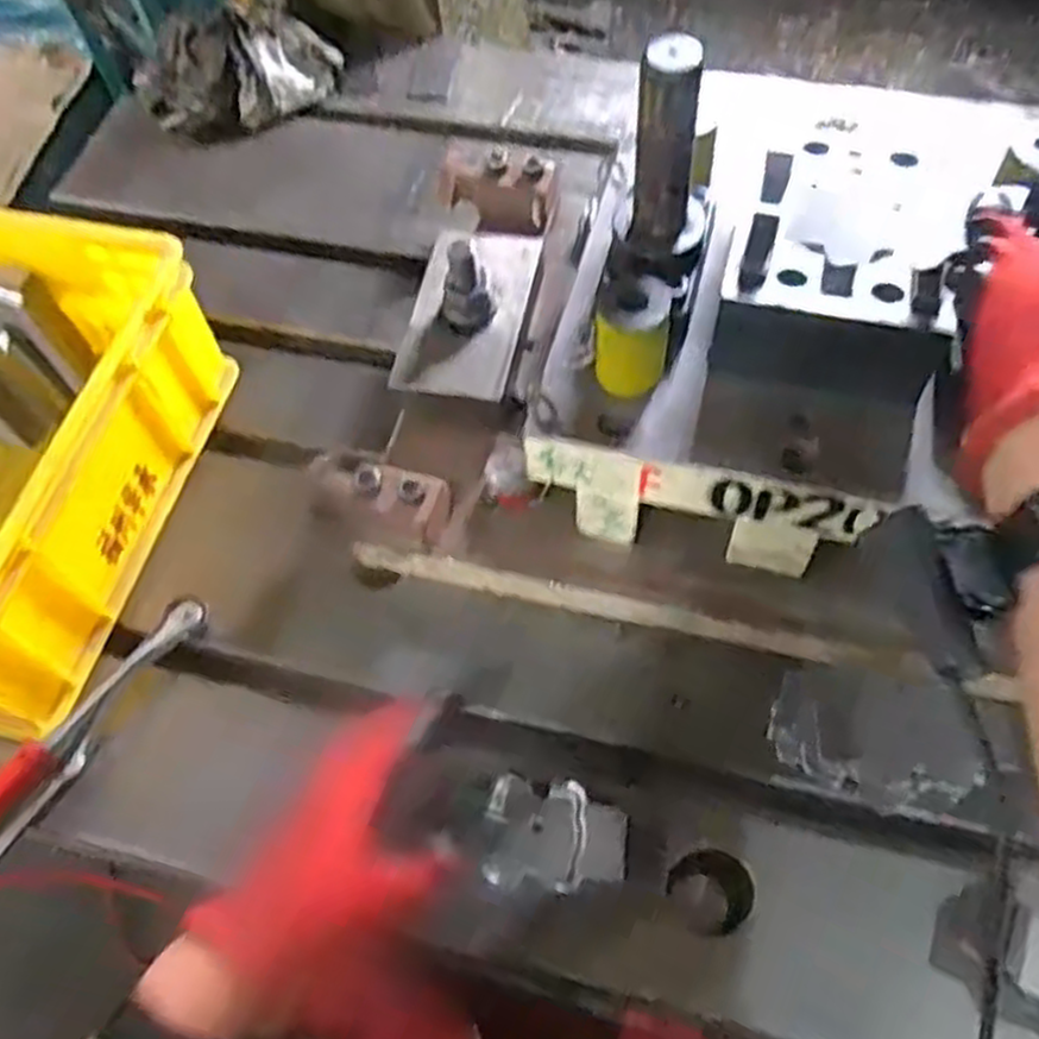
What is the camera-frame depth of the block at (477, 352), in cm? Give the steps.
Opposite edges: (491, 234), (445, 397)
Physical size across the line of sight ≈ 11.6 cm
Apparent size = sqrt((491 - 445)^2 + (397 - 234)^2) = 169 px
Focal length ≈ 880 px
Depth = focal length * physical size / apparent size = 880 * 11.6 / 169 = 60.4 cm
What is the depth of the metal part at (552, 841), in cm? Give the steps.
Opposite edges: (483, 822), (628, 822)
Physical size across the line of sight ≈ 8.4 cm
Apparent size = 628 - 483 = 145 px
Depth = focal length * physical size / apparent size = 880 * 8.4 / 145 = 51.0 cm
